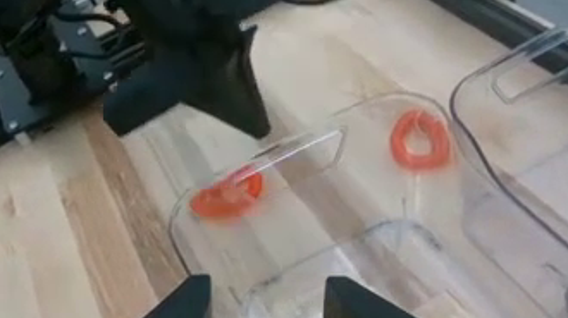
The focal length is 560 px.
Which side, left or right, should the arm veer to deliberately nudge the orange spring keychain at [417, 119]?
right
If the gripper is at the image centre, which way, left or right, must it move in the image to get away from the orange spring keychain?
left
